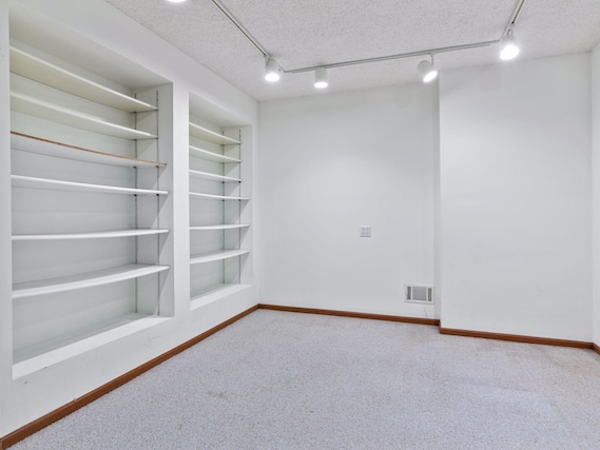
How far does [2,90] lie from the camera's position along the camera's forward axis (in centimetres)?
174

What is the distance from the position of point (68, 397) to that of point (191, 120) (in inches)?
114

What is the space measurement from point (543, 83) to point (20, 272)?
459 cm

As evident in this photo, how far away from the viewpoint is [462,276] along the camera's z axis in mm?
3591

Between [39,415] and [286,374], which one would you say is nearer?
[39,415]

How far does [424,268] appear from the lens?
397cm

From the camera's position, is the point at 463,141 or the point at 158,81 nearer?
the point at 158,81

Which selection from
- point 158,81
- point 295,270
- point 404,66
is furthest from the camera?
point 295,270

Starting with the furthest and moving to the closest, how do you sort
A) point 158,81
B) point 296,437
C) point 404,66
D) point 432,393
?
1. point 404,66
2. point 158,81
3. point 432,393
4. point 296,437

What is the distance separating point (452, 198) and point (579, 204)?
3.49ft

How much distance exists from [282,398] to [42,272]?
6.14 ft

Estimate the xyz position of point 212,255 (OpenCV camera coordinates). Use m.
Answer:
(-1.00, 0.35, 3.90)

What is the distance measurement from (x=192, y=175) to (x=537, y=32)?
3.28 meters

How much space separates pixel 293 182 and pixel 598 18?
309 centimetres

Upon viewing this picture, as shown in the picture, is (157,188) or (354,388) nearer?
(354,388)

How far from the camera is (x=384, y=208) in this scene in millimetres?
4108

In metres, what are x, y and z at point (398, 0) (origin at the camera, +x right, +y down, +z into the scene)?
(0.67, -1.54, 2.40)

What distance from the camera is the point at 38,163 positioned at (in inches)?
91.6

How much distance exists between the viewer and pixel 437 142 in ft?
12.7

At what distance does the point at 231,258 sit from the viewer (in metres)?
4.56

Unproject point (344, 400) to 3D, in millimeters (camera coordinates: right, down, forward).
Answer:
(290, 1163, 2303)

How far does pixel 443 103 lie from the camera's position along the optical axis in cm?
362

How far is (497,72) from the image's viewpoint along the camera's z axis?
3.46m
